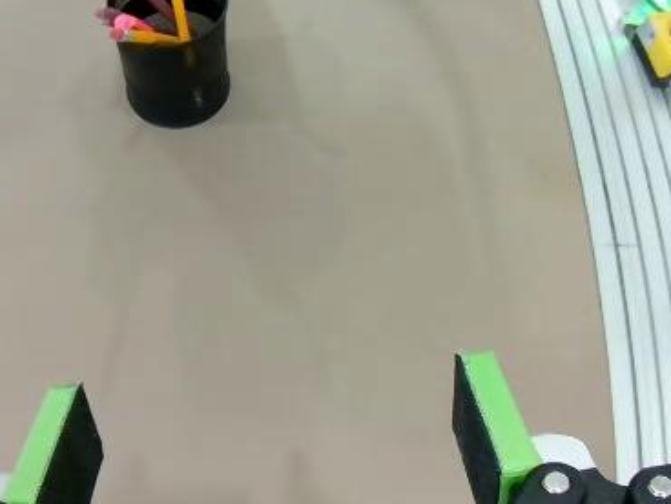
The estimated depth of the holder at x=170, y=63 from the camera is 41.2 centimeters.
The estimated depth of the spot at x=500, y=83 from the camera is 53.8 centimeters.
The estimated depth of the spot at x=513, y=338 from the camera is 45.7 centimeters.
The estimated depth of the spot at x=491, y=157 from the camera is 50.9 centimeters.
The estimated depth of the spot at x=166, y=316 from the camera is 43.1 centimeters.
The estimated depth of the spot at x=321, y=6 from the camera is 54.5 centimeters.
